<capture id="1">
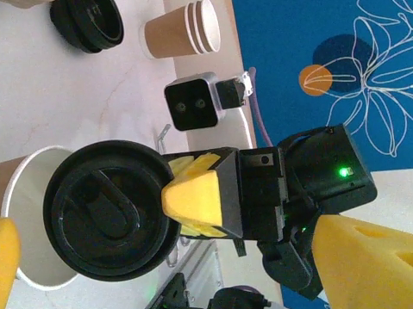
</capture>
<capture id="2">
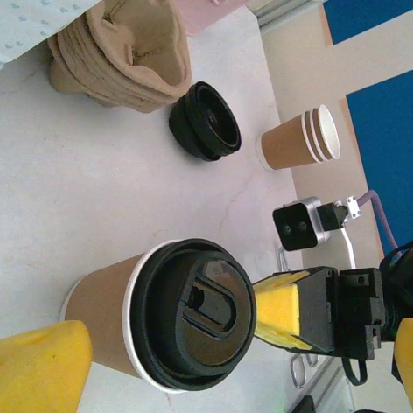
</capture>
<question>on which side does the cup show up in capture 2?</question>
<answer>Right</answer>
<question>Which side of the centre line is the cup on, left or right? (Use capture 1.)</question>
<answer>Left</answer>
